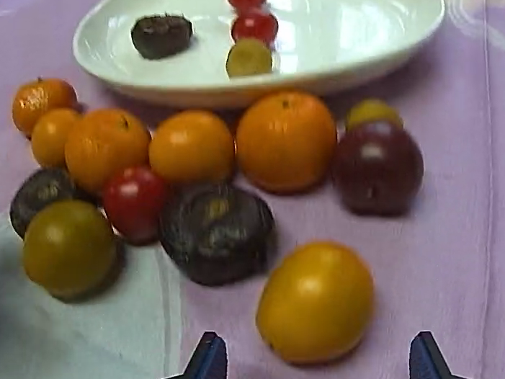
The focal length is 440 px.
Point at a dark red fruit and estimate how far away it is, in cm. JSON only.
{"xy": [379, 166], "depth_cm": 17.3}
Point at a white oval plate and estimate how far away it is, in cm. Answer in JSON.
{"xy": [354, 14], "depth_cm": 30.0}
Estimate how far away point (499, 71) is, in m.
0.25
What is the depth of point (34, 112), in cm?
21.8
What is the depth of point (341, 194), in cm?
18.8
